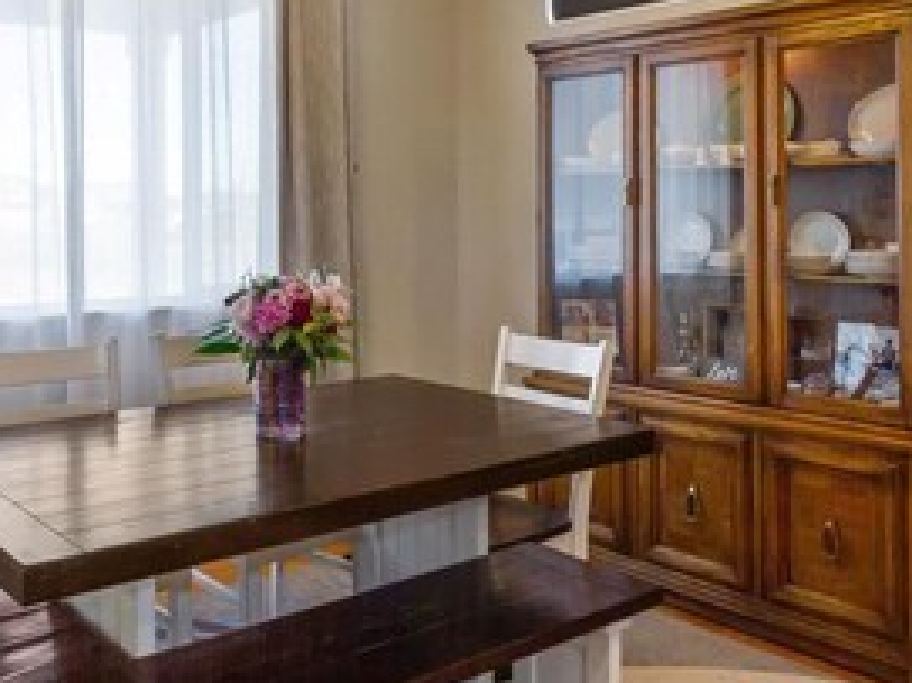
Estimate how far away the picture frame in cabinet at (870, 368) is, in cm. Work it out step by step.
Endpoints: (866, 322), (866, 402)
True size: about 22.0 cm
Size in the image = 402 - 322 = 80 px
Focal length: about 1020 px
Distance = focal length * true size / size in the image = 1020 * 22.0 / 80 = 280.5 cm
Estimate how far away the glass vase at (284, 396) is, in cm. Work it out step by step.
Endpoints: (280, 359), (280, 442)
True size: about 18.3 cm
Size in the image = 442 - 359 = 83 px
Distance = focal length * true size / size in the image = 1020 * 18.3 / 83 = 224.9 cm
